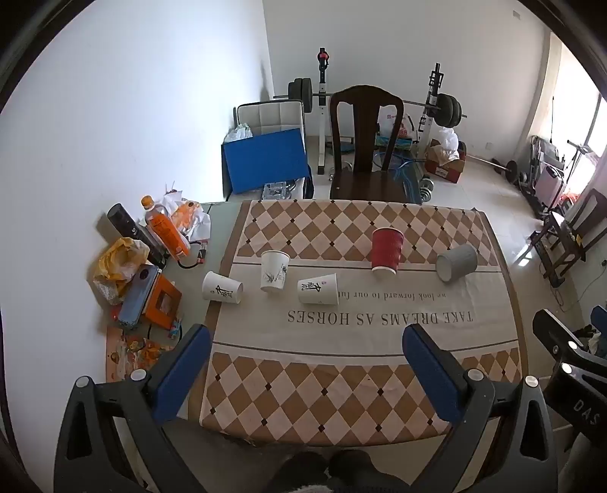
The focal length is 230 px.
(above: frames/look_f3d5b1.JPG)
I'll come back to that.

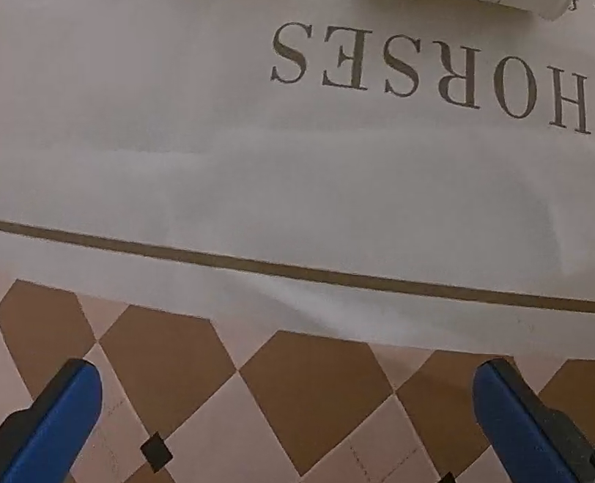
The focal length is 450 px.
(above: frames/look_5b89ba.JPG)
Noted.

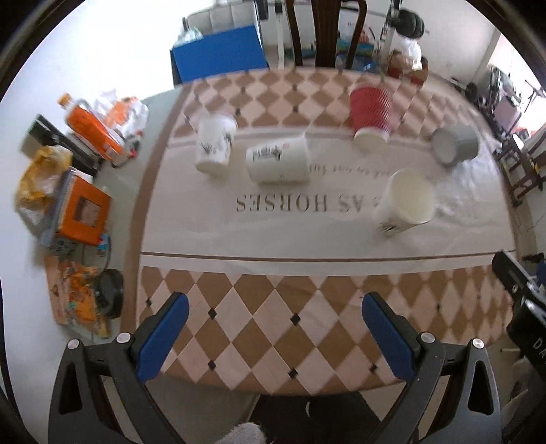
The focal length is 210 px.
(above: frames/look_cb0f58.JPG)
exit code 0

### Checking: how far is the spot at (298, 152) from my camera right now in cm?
26.8 cm

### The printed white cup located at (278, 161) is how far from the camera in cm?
27.8 cm

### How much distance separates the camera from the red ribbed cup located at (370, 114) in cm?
28.6 cm

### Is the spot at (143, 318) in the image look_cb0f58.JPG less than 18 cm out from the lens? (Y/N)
N

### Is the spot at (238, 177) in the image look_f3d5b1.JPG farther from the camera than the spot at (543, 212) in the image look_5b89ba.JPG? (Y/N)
Y

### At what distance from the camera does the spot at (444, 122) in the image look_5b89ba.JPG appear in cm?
16.8 cm

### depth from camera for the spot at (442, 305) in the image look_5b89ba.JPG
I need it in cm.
16.4 cm

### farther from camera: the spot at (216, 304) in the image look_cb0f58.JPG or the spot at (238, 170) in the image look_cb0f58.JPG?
the spot at (238, 170) in the image look_cb0f58.JPG

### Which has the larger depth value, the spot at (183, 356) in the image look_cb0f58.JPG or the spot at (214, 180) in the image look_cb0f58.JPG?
the spot at (214, 180) in the image look_cb0f58.JPG

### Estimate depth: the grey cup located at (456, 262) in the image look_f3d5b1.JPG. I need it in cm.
49.8 cm

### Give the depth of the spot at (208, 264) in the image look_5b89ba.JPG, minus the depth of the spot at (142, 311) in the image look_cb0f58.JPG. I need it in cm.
-11.9 cm

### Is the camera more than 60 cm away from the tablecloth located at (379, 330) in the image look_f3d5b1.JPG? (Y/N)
N

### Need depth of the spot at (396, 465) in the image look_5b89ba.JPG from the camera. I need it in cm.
16.1 cm

